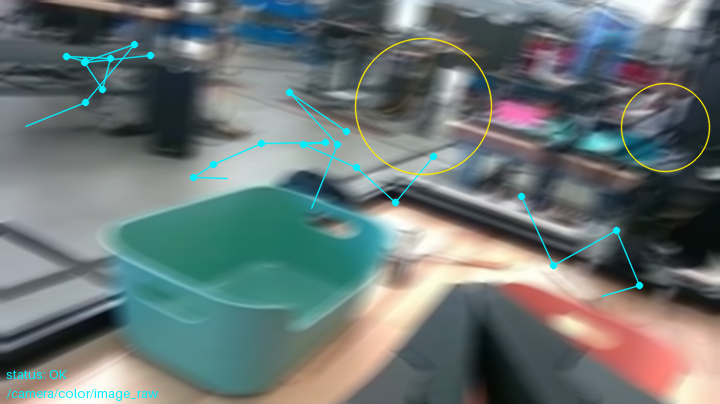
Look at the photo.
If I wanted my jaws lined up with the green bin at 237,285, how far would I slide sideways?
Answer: 0.182 meters to the left.
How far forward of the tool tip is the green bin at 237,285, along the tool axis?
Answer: That'd be 0.322 meters.
